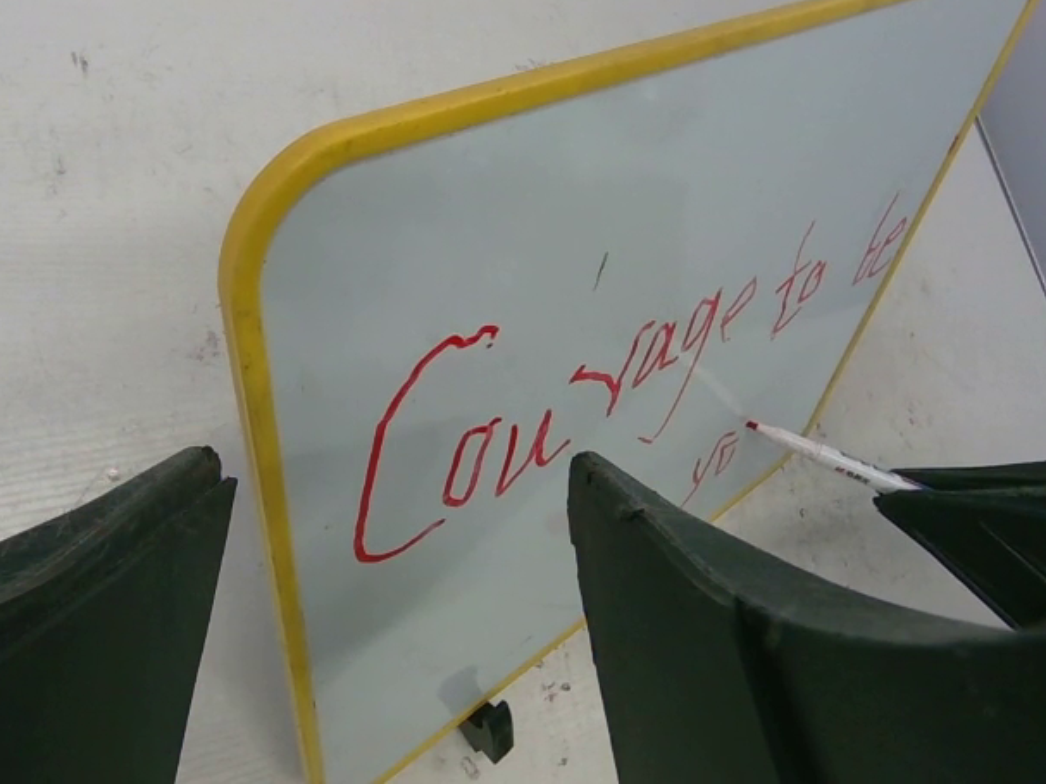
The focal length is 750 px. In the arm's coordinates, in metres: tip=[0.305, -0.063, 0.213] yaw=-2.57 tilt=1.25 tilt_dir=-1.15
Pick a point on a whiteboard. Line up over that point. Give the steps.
Whiteboard: at (557, 262)
Going straight down, the gripper lands at: (343, 489)
Gap right in the picture ≈ 0.042 m
Gap up in the picture ≈ 0.054 m
Picture right, in the arm's axes = (cos(yaw), sin(yaw)) = (cos(-2.57), sin(-2.57)) = (-0.841, -0.541)
Picture up, in the arm's axes = (-sin(yaw), cos(yaw)) = (0.541, -0.841)
Move = gap right × picture right + gap up × picture up = 0.042 × (-0.841, -0.541) + 0.054 × (0.541, -0.841) = (-0.006, -0.068) m
Goal = tip + move = (0.305, -0.063) + (-0.006, -0.068) = (0.299, -0.131) m
Distance to move = √((-0.006)² + (-0.068)²) = 0.068 m
Lined up to begin with (within 0.02 m)? 0.068 ≥ 0.02, so no
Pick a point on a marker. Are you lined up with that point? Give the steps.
Marker: at (831, 457)
Going straight down, the gripper lands at: (343, 489)
Gap right in the picture ≈ 0.262 m
Gap up in the picture ≈ 0.048 m
Picture right, in the arm's axes = (cos(yaw), sin(yaw)) = (cos(-2.57), sin(-2.57)) = (-0.841, -0.541)
Picture up, in the arm's axes = (-sin(yaw), cos(yaw)) = (0.541, -0.841)
Move = gap right × picture right + gap up × picture up = 0.262 × (-0.841, -0.541) + 0.048 × (0.541, -0.841) = (-0.194, -0.182) m
Goal = tip + move = (0.305, -0.063) + (-0.194, -0.182) = (0.111, -0.245) m
Distance to move = √((-0.194)² + (-0.182)²) = 0.266 m
Lined up (within 0.02 m)? 0.266 ≥ 0.02, so no
